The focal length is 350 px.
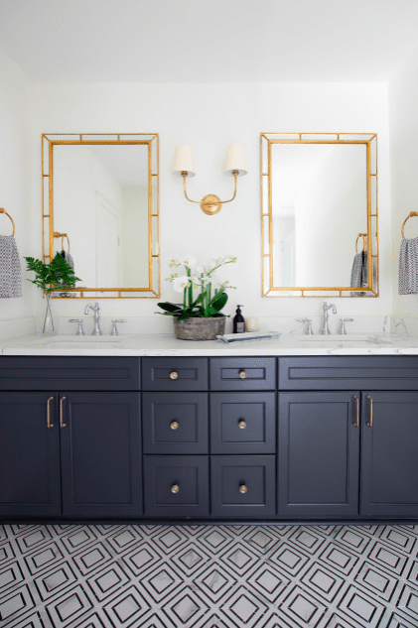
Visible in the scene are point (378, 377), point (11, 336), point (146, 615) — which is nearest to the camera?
point (146, 615)

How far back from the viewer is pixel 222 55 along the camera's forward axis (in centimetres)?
193

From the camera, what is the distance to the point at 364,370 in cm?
161

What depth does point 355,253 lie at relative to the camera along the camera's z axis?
218 centimetres

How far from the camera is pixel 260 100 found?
2.18m

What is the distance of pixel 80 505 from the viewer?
165 centimetres

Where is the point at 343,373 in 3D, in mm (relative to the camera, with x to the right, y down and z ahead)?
(615, 274, 1617)

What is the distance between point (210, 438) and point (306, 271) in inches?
46.1

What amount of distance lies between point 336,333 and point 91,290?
1.54 metres

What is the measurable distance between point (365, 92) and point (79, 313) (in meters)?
2.24

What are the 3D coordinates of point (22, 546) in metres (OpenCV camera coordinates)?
(-0.84, 1.04, 1.58)

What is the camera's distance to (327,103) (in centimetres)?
217

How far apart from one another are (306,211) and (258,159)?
44 cm

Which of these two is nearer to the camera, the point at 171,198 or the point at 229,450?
the point at 229,450

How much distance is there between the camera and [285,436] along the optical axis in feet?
5.33

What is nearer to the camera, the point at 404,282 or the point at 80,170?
the point at 404,282

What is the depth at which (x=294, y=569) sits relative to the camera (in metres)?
1.43

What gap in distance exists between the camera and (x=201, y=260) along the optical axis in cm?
220

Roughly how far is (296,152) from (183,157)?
71 centimetres

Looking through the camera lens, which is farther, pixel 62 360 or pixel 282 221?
pixel 282 221

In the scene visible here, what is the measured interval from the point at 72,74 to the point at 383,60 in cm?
180

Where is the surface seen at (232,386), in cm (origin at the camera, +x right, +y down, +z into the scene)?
(11, 33, 162)

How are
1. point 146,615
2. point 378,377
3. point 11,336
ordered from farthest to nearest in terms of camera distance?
point 11,336 > point 378,377 > point 146,615
